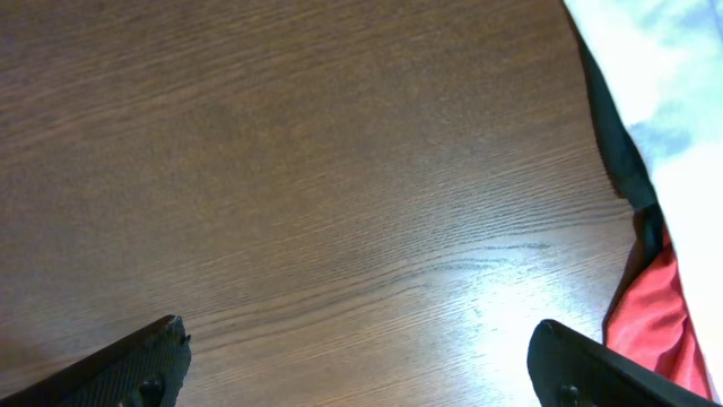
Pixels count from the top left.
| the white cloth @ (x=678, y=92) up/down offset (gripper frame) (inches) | 1.5 up |
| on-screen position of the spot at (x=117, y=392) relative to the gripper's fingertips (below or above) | below |
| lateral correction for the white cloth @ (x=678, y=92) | right |
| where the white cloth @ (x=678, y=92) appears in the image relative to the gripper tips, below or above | above |
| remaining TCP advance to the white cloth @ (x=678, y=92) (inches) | 6.6 |
